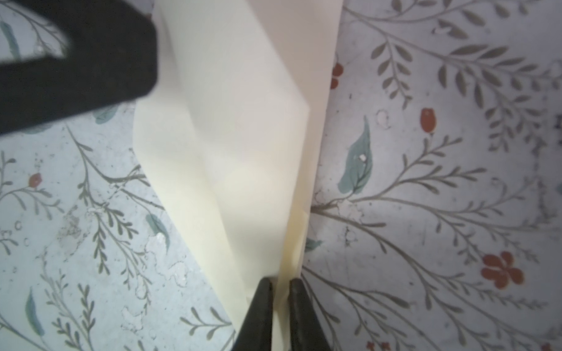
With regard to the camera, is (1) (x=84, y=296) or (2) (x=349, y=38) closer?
(2) (x=349, y=38)

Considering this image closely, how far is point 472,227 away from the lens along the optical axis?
0.08m

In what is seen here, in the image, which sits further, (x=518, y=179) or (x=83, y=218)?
(x=83, y=218)

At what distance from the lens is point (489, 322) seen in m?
0.08

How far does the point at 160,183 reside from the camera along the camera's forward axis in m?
0.11

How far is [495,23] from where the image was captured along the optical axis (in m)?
0.08

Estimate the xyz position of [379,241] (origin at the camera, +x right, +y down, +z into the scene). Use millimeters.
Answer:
(43, 27, 90)

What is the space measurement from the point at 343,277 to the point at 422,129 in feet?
0.23

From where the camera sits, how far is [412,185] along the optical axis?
3.43 inches

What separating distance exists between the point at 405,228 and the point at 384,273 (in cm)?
2.0

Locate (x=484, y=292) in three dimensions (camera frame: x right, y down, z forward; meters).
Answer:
(0.082, 0.044, 0.083)

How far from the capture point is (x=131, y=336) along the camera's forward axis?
4.61 inches

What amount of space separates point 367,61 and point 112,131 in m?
0.14

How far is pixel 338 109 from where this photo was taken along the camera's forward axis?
0.09m

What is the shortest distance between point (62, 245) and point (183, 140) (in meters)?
0.10

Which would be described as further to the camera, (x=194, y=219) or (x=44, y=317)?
(x=44, y=317)

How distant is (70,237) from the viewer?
0.407 ft
